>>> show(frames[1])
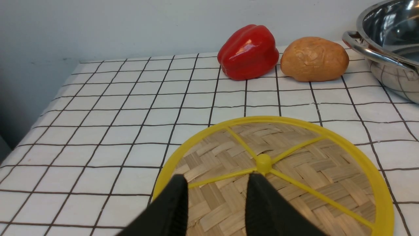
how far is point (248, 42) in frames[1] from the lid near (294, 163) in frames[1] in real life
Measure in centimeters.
21.3
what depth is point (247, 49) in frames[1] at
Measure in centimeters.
43.7
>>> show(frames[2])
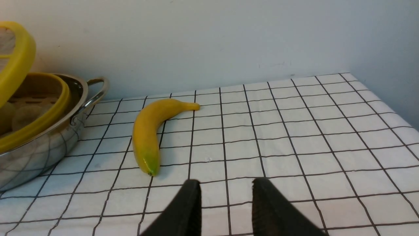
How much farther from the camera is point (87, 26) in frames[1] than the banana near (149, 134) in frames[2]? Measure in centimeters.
13.3
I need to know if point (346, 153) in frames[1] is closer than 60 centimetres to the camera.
Yes
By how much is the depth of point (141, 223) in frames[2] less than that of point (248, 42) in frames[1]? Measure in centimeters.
11.9
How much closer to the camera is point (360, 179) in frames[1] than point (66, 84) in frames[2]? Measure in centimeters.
17.0
